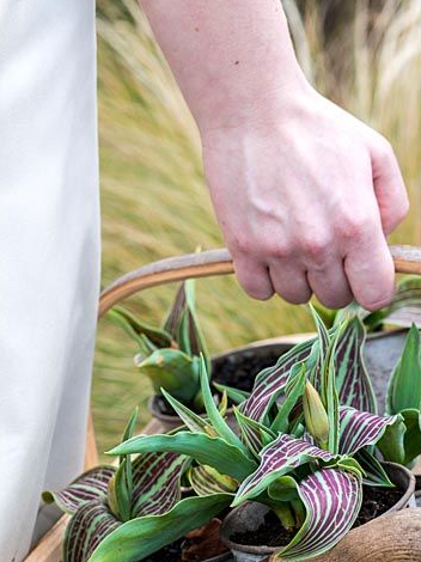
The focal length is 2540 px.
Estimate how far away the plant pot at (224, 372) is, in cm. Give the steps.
Edge pixels: (151, 413), (293, 345)
Real size ≈ 8.8 cm
Size in the image = √((293 − 151)² + (413 − 345)²) = 157 px
Depth = focal length × real size ÷ size in the image = 2540 × 8.8 ÷ 157 = 142.4 cm
